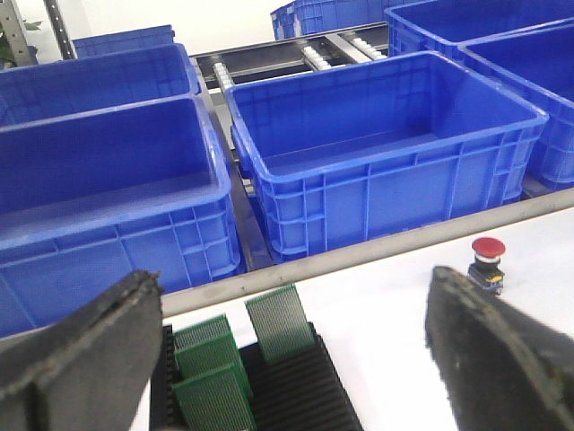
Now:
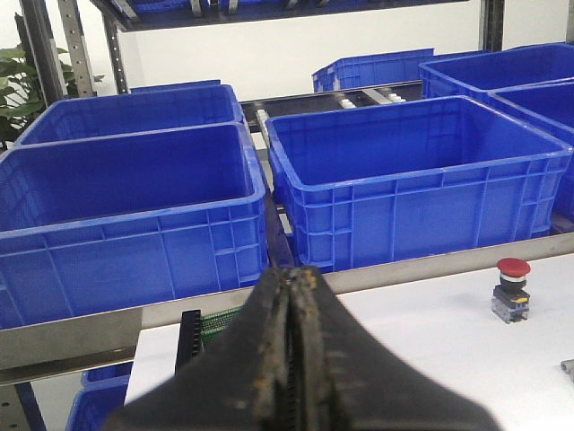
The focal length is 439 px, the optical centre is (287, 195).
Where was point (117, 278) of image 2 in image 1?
[78, 287]
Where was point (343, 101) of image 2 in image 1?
[305, 49]
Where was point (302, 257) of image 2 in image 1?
[275, 243]
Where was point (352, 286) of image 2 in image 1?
[327, 268]
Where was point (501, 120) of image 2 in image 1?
[473, 81]
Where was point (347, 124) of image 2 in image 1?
[313, 89]
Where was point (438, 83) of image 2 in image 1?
[405, 32]
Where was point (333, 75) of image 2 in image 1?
[293, 16]
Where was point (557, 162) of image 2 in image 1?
[530, 131]
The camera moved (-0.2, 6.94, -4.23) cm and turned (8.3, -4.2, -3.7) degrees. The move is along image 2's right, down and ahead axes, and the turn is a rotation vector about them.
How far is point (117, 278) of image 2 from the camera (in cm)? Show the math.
Match in image 1: (78, 287)
Lens distortion: small
With the camera's turn undone = (78, 287) rotated by (-8.3, 4.2, 3.7) degrees = (101, 339)
Disparity in y = 339 − 278 = 61 px
Pixels from centre = 339 − 195 = 144 px
Depth = (focal length × move down − pixels from centre × move ahead) ÷ disparity = (439 × 6.94 − 144 × (-4.23)) ÷ 61 = (3046.66 − (-609.12)) ÷ 61 = 3655.78 ÷ 61 = 59.9 cm
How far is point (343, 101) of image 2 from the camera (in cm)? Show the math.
Match in image 1: (305, 49)
Lens distortion: small
With the camera's turn undone = (305, 49) rotated by (-8.3, 4.2, 3.7) degrees = (343, 119)
Disparity in y = 119 − 101 = 18 px
Pixels from centre = 119 − 195 = -76 px
Depth = (focal length × move down − pixels from centre × move ahead) ÷ disparity = (439 × 6.94 − (-76) × (-4.23)) ÷ 18 = (3046.66 − 321.48) ÷ 18 = 2725.18 ÷ 18 = 151.4 cm
